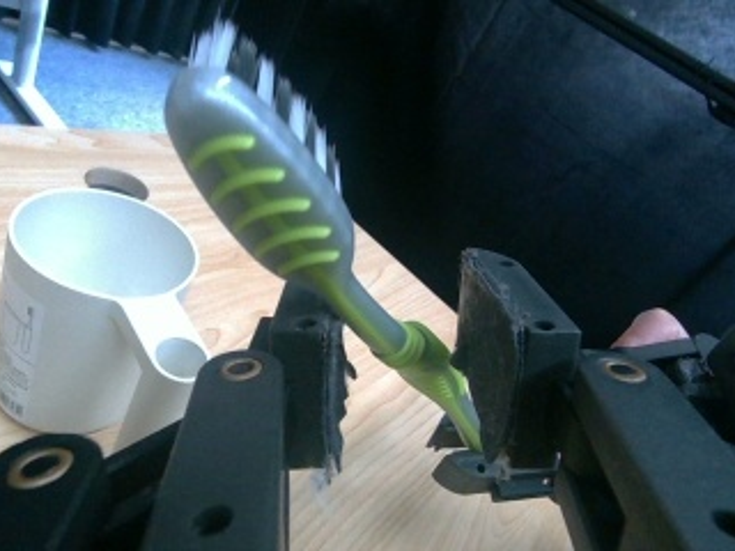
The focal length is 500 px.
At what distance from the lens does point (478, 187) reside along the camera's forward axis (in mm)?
1248

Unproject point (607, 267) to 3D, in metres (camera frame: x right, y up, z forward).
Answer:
(0.530, 0.018, 1.112)

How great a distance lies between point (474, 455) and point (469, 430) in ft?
0.083

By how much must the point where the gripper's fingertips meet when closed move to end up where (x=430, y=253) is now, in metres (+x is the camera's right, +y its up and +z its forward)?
(0.161, 0.066, 1.224)

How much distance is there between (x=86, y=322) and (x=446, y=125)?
1.190 meters

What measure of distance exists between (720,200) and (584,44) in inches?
16.89

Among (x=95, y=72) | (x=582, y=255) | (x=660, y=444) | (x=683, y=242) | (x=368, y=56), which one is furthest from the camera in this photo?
(x=95, y=72)

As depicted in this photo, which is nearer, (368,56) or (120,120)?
(368,56)

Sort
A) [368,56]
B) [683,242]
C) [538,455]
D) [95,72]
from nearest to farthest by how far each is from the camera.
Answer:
[538,455] < [683,242] < [368,56] < [95,72]

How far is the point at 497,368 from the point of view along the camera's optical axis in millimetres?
85

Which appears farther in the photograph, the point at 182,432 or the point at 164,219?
the point at 164,219

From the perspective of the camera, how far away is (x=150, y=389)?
179 mm

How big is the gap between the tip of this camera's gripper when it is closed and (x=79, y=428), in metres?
0.197

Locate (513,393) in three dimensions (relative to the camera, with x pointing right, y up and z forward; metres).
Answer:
(0.023, -0.019, 0.079)

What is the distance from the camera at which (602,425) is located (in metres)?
0.064

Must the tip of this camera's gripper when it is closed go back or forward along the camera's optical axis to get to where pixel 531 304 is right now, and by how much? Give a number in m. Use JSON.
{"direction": "back", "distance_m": 0.030}

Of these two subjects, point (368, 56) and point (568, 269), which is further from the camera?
point (368, 56)

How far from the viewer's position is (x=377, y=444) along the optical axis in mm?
340

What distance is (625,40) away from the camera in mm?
965

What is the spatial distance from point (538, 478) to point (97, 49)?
2505 millimetres

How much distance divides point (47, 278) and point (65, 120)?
5.580 feet

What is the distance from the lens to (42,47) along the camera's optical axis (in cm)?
186.8

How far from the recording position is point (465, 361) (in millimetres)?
102

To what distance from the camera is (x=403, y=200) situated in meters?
1.351

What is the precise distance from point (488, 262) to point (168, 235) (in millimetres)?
190

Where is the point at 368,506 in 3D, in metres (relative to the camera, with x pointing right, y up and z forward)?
(0.001, -0.138, 0.297)

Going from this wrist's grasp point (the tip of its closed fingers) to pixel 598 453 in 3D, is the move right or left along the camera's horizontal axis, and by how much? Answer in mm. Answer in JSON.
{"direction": "right", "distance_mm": 23}
